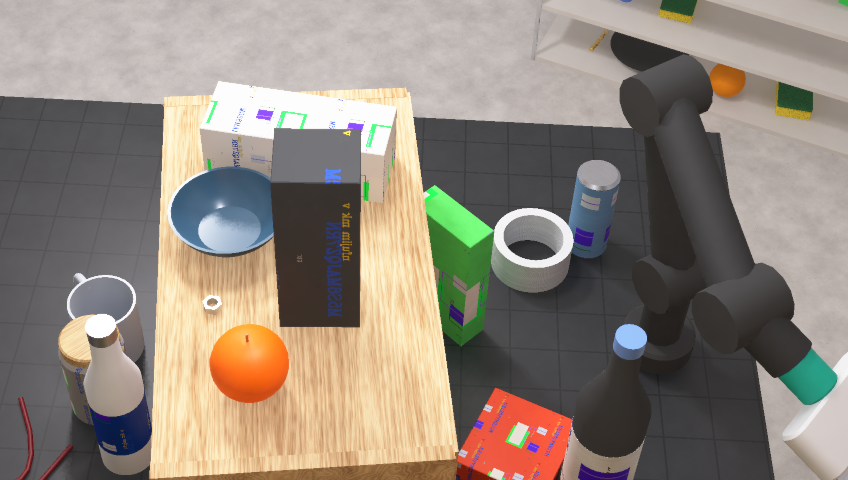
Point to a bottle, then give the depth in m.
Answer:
(116, 400), 1.420 m

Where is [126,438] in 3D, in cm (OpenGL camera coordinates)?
(-31.9, -21.3, -147.2)

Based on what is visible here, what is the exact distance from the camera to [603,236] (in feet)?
5.68

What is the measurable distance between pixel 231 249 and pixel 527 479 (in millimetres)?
426

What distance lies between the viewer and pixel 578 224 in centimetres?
171.9

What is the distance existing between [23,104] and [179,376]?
81.0 centimetres

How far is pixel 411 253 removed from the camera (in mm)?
1353

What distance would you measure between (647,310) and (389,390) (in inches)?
18.37

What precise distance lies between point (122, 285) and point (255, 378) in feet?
1.55

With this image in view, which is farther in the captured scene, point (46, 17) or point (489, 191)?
point (46, 17)

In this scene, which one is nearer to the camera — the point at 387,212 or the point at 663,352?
the point at 387,212

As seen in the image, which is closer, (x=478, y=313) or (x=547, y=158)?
(x=478, y=313)

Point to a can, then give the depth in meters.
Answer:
[593, 207], 1.685 meters

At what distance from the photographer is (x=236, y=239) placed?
1351mm

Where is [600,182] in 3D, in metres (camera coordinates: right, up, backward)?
(0.215, 0.070, -1.666)

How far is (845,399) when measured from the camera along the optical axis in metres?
1.32

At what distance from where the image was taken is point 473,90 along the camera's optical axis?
9.591 ft

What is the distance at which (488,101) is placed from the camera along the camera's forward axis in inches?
114.26

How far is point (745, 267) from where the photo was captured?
1.33m
